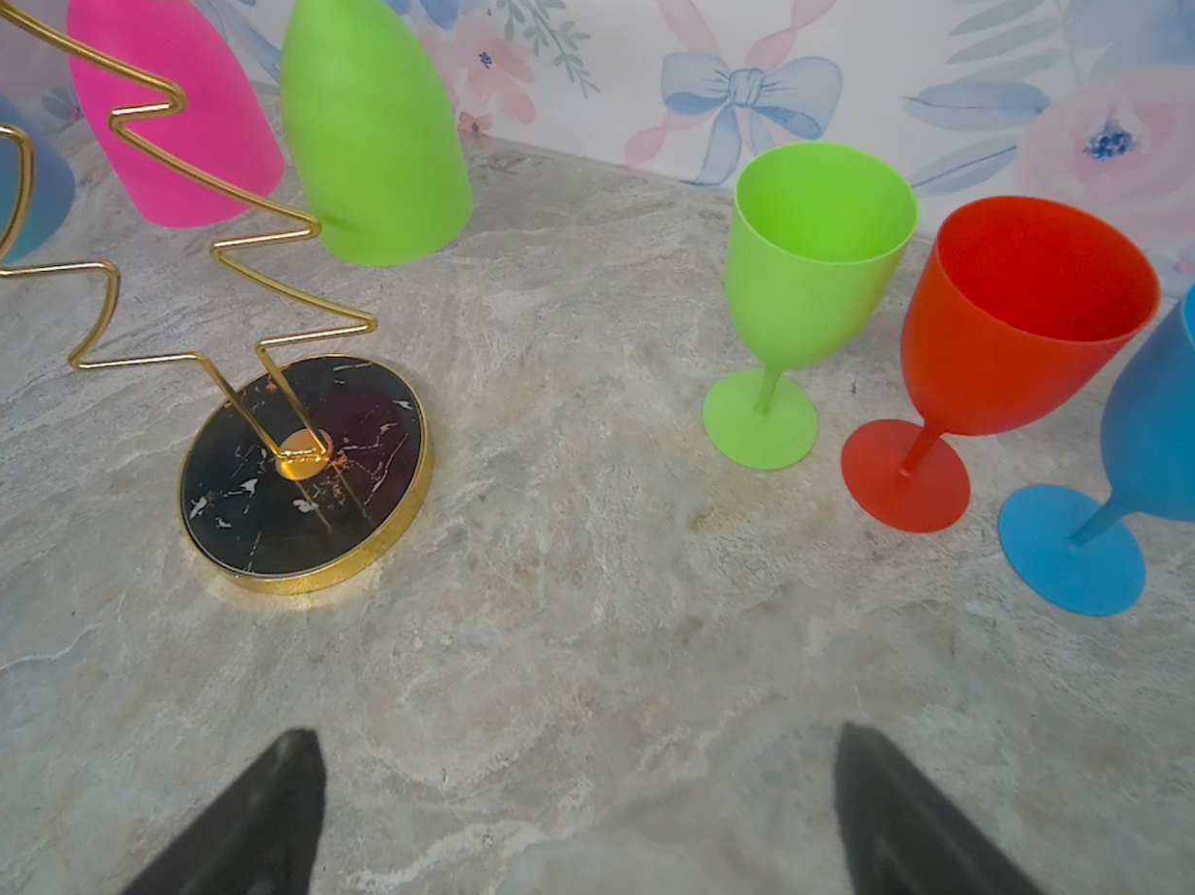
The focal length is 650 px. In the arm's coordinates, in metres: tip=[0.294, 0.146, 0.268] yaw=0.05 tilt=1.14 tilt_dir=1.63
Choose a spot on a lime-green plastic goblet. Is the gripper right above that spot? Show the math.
Lime-green plastic goblet: pixel (823, 223)
Going straight down, the gripper lands at: (591, 886)
Gap right in the image ≈ 0.130 m
Gap up in the image ≈ 0.257 m
Image right, in the arm's axes = (cos(yaw), sin(yaw)) = (cos(0.05), sin(0.05)) = (0.999, 0.050)
Image up, in the arm's axes = (-sin(yaw), cos(yaw)) = (-0.050, 0.999)
Move = gap right × image right + gap up × image up = 0.130 × (0.999, 0.050) + 0.257 × (-0.050, 0.999) = (0.117, 0.263) m
New position = tip + move = (0.294, 0.146) + (0.117, 0.263) = (0.411, 0.409) m
Distance to move = √(0.117² + 0.263²) = 0.288 m
Lined up (within 0.02 m)? 0.288 ≥ 0.02, so no
